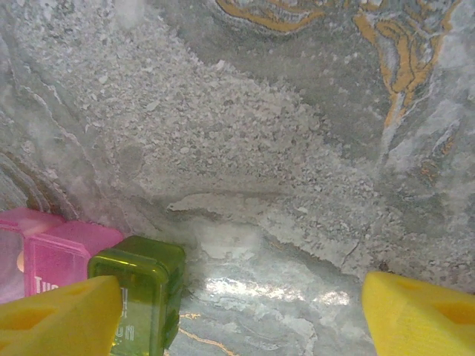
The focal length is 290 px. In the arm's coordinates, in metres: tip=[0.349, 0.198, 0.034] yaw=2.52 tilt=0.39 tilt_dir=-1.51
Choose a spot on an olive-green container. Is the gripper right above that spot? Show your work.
Olive-green container: pixel (140, 294)
Where the gripper would land: (253, 263)
Error right in the image: about -0.034 m
Error up in the image: about -0.002 m
Image right, in the arm's axes = (cos(yaw), sin(yaw)) = (cos(2.52), sin(2.52)) = (-0.813, 0.582)
Image up, in the arm's axes = (-sin(yaw), cos(yaw)) = (-0.582, -0.813)
Move = error right * image right + error up * image up = -0.034 * (-0.813, 0.582) + (-0.002) * (-0.582, -0.813) = (0.029, -0.018) m
Target = tip + move = (0.349, 0.198) + (0.029, -0.018) = (0.378, 0.180) m
Distance to move = sqrt(0.029^2 + (-0.018)^2) = 0.034 m
Lined up (within 0.02 m)? 0.034 >= 0.02, so no
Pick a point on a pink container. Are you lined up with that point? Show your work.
Pink container: pixel (63, 252)
Where the gripper would land: (253, 263)
Error right in the image: about -0.065 m
Error up in the image: about 0.009 m
Image right, in the arm's axes = (cos(yaw), sin(yaw)) = (cos(2.52), sin(2.52)) = (-0.813, 0.582)
Image up, in the arm's axes = (-sin(yaw), cos(yaw)) = (-0.582, -0.813)
Move = error right * image right + error up * image up = -0.065 * (-0.813, 0.582) + 0.009 * (-0.582, -0.813) = (0.048, -0.045) m
Target = tip + move = (0.349, 0.198) + (0.048, -0.045) = (0.397, 0.153) m
Distance to move = sqrt(0.048^2 + (-0.045)^2) = 0.066 m
Lined up (within 0.02 m)? 0.066 >= 0.02, so no
